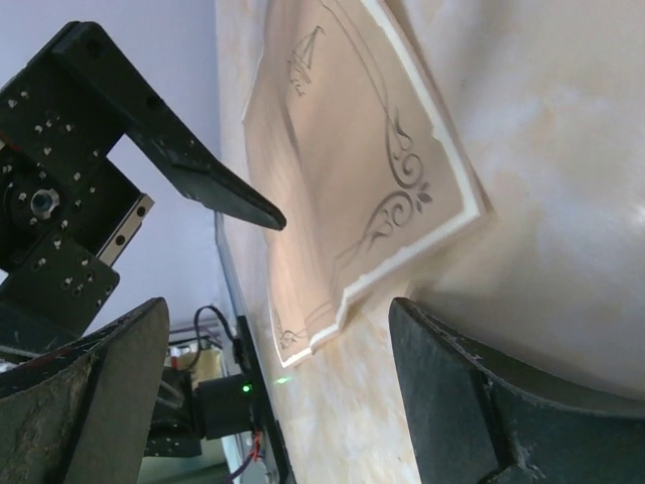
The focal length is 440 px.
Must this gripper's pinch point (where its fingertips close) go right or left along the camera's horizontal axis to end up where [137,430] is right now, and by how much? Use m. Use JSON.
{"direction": "left", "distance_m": 0.034}

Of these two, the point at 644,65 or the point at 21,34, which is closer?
the point at 644,65

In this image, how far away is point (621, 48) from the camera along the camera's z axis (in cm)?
7.3

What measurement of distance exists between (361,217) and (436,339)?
7.7cm

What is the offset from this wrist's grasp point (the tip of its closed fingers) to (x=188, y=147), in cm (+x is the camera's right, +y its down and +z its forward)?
(-4.8, -6.5, 5.1)

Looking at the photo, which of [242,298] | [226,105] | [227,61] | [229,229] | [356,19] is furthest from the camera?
[229,229]

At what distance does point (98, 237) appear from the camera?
22.7cm

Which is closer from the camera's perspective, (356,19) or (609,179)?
(609,179)

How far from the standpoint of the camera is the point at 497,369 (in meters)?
0.087

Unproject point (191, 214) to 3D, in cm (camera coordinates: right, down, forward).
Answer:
(-20.7, -4.4, 67.7)

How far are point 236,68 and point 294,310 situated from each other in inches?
8.63

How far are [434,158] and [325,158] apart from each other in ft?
0.284

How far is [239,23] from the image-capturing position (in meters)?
0.341

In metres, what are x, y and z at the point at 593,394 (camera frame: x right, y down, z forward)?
(0.044, 0.025, 0.073)

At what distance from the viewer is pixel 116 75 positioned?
0.186 m

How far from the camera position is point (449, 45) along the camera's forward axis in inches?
4.37

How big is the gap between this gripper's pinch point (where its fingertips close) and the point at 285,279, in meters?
0.159

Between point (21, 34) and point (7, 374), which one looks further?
point (21, 34)

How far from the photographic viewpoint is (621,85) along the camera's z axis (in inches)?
2.89

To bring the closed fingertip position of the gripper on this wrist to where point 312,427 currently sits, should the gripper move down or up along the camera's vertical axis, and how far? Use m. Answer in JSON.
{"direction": "down", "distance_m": 0.105}

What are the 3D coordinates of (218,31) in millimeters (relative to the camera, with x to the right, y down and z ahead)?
(-107, -214, 437)

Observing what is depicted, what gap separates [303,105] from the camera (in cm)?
22.1

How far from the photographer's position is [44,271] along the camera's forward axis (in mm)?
193

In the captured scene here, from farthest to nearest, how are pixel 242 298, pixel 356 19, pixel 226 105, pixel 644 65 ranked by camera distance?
pixel 242 298 → pixel 226 105 → pixel 356 19 → pixel 644 65

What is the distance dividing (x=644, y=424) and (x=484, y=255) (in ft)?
0.215

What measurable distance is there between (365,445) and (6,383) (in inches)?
6.70

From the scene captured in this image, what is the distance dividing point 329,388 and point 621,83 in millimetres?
210
